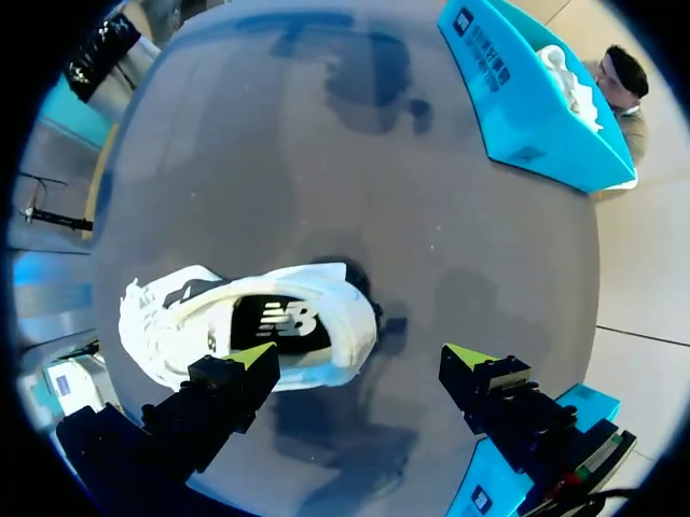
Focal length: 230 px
Q1. The dark insole near (283, 322) is how far from the camera?
(A) 10 inches
(B) 7 inches
A1. B

Q2. which is nearer, the point at (542, 180) or the point at (331, 236)
(A) the point at (542, 180)
(B) the point at (331, 236)
A2. B

Q3. Which is further off, the point at (437, 401) or the point at (178, 347)?
(A) the point at (178, 347)
(B) the point at (437, 401)
A3. B

Q4. Estimate the real-world distance between the dark insole near (283, 322) and the point at (437, 401).
(A) 8 inches
(B) 4 inches
(C) 17 inches
(D) 2 inches
A4. A

Q5. Length of the straight line joining the point at (331, 236) and the point at (178, 347)?
(A) 2 inches
(B) 12 inches
(C) 4 inches
(D) 7 inches
A5. D

Q6. What's the camera's distance to the point at (295, 141)?
(A) 8 inches
(B) 4 inches
A6. A

